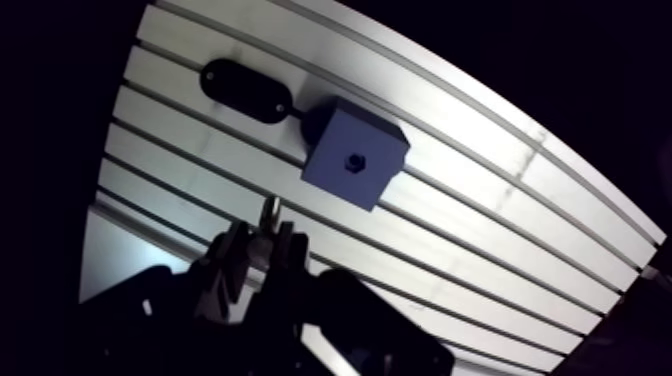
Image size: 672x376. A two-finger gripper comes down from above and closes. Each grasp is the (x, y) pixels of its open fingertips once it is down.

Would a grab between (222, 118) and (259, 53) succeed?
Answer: Yes

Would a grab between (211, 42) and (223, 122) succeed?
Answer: Yes

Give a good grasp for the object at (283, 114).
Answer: [[234, 117], [258, 60]]

